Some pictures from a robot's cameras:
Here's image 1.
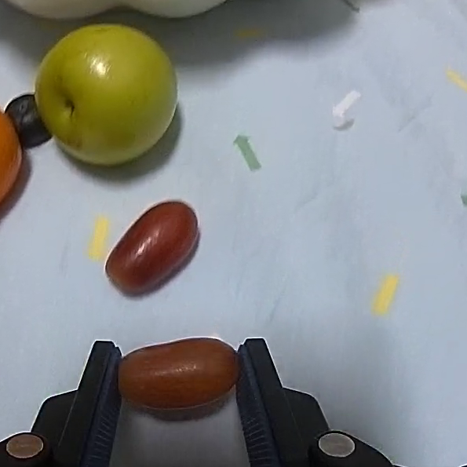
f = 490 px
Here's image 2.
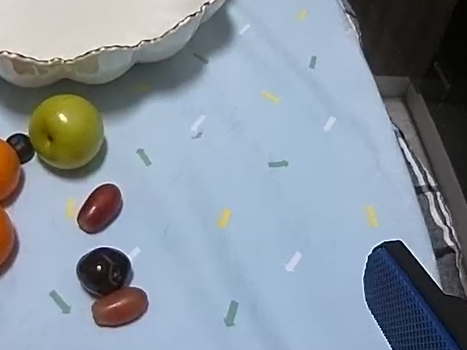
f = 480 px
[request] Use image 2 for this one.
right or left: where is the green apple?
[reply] Left
